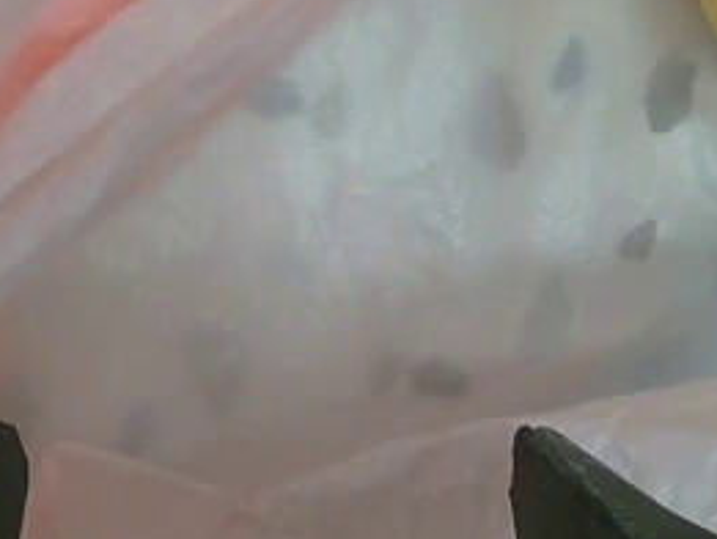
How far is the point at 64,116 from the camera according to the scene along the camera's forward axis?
17.7 centimetres

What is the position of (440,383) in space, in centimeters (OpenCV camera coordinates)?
(1.6, 2.3, 21.7)

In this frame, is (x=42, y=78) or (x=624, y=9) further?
(x=624, y=9)

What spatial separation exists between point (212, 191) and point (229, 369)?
0.034 metres

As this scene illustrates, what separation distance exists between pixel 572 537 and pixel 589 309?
0.373 feet

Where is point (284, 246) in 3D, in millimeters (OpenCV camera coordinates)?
(-14, -4, 202)

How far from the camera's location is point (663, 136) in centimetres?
22.4

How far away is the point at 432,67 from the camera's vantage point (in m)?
0.205

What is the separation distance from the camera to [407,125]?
205 mm

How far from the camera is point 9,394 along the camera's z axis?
189 millimetres

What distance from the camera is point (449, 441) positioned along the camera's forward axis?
0.219 metres

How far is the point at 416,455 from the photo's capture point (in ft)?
0.713

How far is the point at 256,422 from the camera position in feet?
0.676

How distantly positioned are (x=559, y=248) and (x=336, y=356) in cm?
5.1

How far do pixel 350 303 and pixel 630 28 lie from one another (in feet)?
0.259

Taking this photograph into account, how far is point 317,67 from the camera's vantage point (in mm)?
198

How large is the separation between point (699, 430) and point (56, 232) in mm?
136

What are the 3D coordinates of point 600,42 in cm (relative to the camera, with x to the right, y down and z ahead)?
(4.8, -4.5, 21.5)
